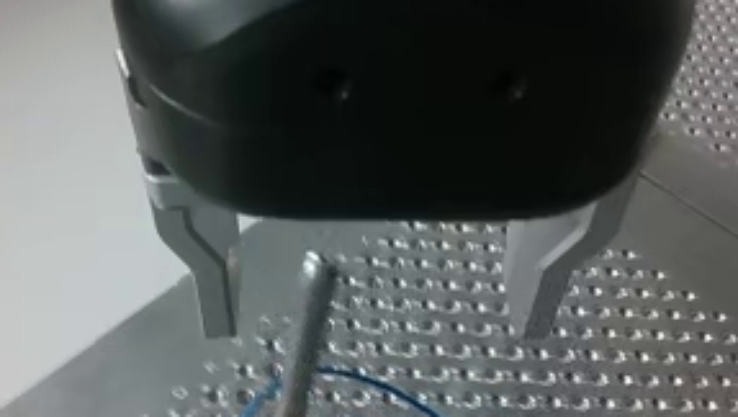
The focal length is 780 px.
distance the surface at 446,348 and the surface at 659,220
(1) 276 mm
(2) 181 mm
(2)
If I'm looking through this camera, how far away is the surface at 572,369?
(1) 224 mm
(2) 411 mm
(2)
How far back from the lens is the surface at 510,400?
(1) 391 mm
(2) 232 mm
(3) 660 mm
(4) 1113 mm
(1)
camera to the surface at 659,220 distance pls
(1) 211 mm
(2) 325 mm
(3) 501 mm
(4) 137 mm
(3)
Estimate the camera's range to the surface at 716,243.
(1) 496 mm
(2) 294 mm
(1)
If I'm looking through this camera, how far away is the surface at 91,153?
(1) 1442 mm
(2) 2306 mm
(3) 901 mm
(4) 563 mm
(4)
